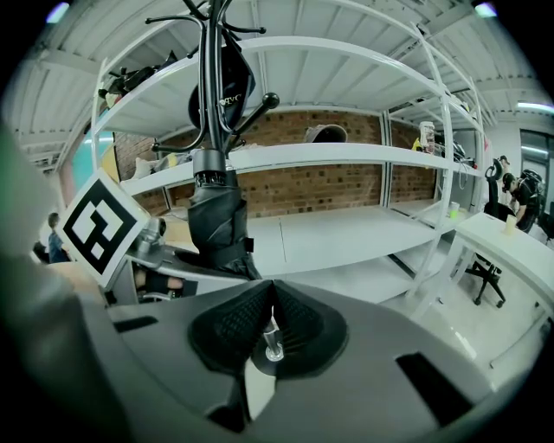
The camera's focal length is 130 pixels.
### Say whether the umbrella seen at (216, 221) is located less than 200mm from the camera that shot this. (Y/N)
Y

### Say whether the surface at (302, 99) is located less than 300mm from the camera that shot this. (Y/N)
N

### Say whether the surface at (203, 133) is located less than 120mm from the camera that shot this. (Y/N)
N

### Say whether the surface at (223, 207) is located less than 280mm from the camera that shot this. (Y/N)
Y

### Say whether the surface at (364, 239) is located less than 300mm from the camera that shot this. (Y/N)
N

